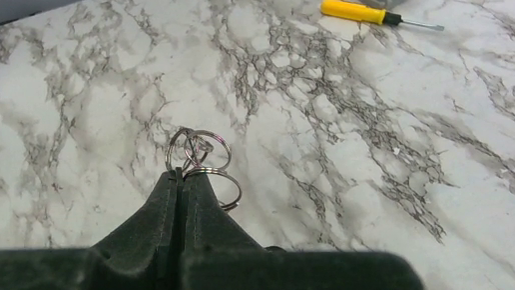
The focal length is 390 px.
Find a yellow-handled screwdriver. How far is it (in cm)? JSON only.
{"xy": [337, 8], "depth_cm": 50.5}
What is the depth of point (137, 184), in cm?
38.6
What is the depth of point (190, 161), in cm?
39.4
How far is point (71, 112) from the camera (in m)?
0.469
